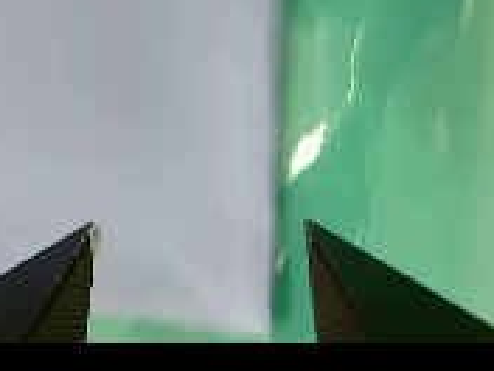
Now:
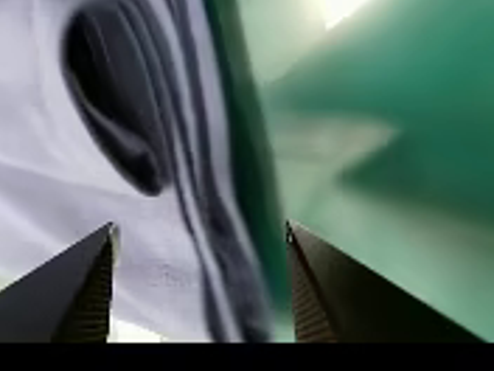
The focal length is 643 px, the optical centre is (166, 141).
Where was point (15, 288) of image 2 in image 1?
on the gripper
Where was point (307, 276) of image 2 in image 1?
on the gripper
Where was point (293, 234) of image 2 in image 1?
on the gripper
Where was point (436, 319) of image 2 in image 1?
on the gripper
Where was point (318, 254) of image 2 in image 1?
on the gripper
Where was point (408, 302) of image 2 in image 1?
on the gripper
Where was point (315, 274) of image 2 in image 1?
on the gripper
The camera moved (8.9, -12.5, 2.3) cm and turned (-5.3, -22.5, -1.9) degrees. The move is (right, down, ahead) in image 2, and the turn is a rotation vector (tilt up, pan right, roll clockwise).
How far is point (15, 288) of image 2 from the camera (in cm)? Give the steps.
In image 1: it moves with the camera, so can't triangulate
Depth: about 12.6 cm
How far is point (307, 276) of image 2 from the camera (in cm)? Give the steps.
In image 1: it moves with the camera, so can't triangulate
Depth: about 14.1 cm
